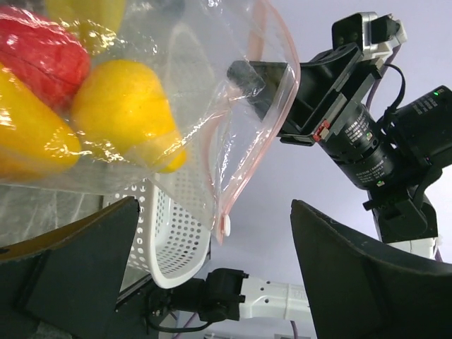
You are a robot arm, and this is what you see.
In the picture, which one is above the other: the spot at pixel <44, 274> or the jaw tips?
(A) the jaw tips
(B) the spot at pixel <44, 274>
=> (A)
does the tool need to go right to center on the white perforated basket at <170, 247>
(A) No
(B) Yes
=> (A)
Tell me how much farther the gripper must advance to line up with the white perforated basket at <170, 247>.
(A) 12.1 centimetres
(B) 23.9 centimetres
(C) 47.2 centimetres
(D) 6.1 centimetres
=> (A)
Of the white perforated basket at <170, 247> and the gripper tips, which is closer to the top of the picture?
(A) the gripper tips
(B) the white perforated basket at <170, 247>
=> (A)
